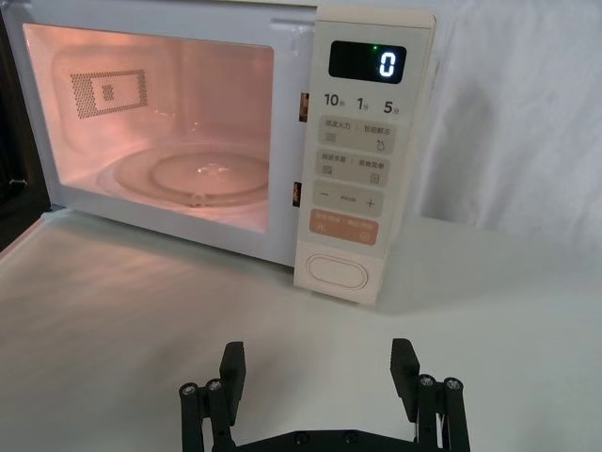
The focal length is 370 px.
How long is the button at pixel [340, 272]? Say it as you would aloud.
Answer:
fifty-seven millimetres
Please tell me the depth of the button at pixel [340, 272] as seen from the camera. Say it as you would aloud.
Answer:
three hundred thirty-nine millimetres
